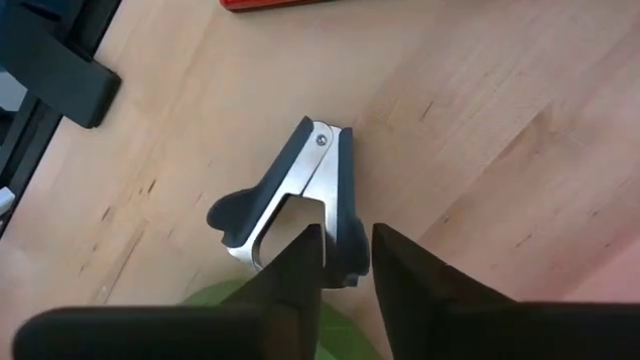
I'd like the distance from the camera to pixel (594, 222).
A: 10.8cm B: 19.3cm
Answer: A
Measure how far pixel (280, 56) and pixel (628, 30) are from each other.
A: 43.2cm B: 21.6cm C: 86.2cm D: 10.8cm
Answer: D
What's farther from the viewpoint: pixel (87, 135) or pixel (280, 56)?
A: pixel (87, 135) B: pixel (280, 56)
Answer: A
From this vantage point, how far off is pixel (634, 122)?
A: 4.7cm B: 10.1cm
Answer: B
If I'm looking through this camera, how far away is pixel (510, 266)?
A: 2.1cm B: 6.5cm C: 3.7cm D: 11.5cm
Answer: D
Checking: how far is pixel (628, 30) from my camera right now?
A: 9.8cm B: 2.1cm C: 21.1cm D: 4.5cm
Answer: A
